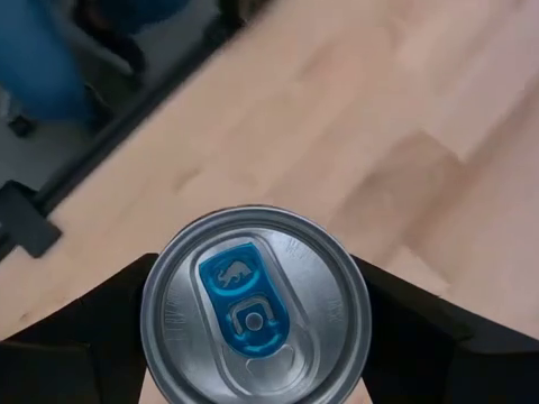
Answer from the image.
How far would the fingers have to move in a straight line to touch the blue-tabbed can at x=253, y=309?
about 32 mm

